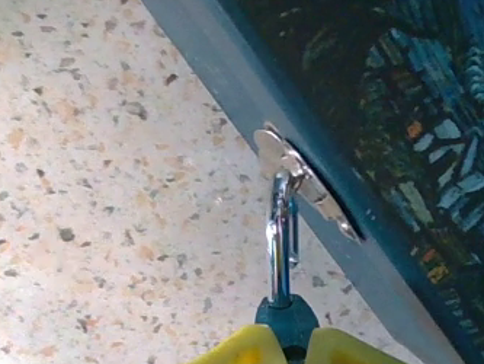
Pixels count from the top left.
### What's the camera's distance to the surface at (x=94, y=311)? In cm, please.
about 15.6 cm

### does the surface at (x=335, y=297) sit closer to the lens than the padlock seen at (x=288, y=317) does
no

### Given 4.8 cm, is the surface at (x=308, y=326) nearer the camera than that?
no

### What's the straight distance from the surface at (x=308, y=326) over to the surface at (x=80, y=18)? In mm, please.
about 95 mm

